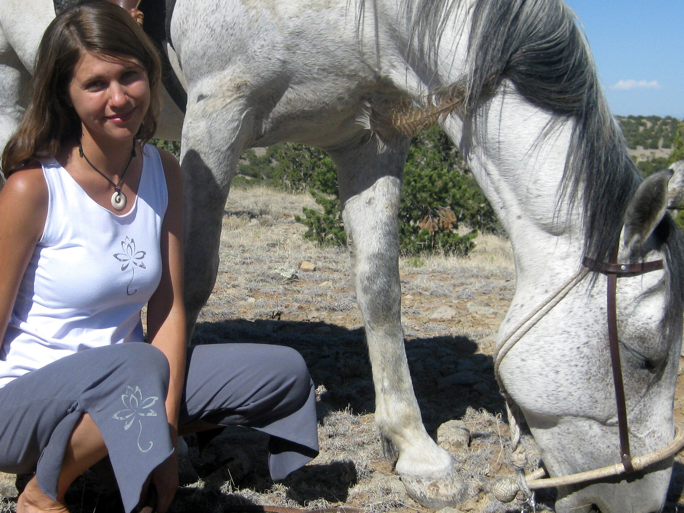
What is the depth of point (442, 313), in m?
5.18
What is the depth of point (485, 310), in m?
5.24
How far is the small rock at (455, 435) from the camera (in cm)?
308.8
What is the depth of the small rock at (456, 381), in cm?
386.3
